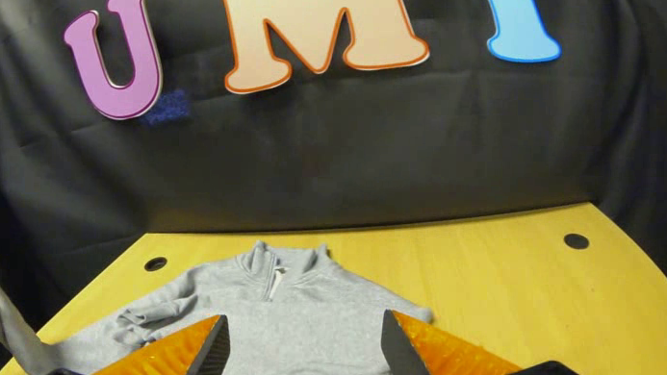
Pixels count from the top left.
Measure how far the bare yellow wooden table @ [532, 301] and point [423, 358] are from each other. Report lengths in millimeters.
I get 392 millimeters.
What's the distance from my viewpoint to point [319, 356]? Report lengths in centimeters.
Somewhere near 30.5 centimeters.
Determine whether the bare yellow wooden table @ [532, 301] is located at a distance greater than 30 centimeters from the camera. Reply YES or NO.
YES.
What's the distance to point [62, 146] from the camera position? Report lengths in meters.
0.511 meters.
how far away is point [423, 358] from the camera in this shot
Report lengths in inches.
About 3.9 inches from the camera.
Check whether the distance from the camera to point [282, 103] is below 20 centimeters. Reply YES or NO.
NO.
